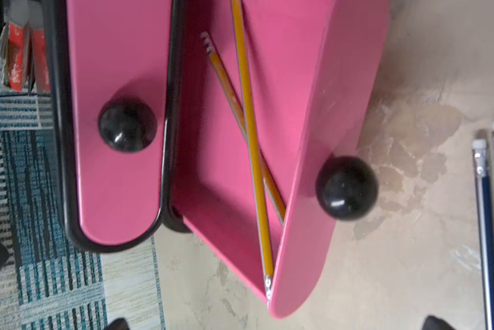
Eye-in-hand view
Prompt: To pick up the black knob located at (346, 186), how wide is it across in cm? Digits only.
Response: 3.1

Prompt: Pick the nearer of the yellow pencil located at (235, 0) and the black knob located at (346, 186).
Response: black knob

